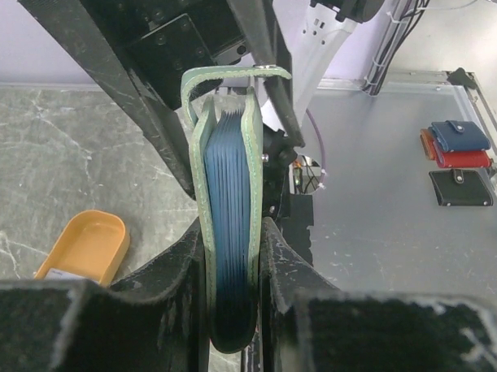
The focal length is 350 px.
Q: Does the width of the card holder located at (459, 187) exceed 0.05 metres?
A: Yes
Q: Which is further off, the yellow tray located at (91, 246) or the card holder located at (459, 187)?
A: the card holder
